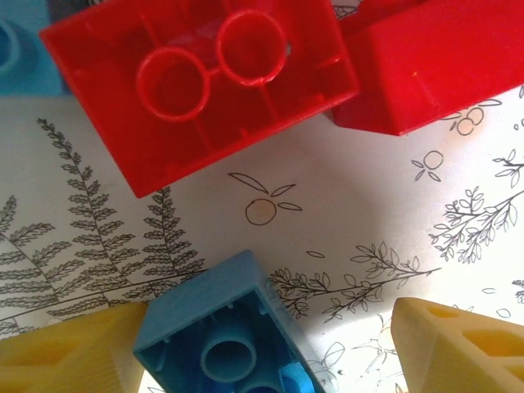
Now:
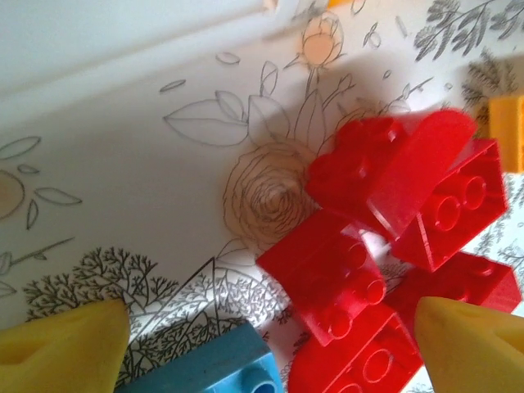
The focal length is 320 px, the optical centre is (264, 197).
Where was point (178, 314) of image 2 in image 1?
out of view
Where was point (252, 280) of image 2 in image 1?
out of view
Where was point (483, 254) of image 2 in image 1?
out of view
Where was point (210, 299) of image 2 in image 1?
out of view
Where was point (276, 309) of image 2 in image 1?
out of view
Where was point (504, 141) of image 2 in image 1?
out of view
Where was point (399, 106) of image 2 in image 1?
out of view
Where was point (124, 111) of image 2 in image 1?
out of view
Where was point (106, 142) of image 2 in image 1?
out of view
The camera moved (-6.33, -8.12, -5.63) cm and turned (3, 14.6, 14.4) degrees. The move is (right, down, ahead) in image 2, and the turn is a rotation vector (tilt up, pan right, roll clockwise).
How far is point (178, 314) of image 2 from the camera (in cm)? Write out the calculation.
In image 1: out of view, so can't triangulate
Depth ~ 10.2 cm
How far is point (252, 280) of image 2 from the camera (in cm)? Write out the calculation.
In image 1: out of view, so can't triangulate
Depth ~ 11.1 cm
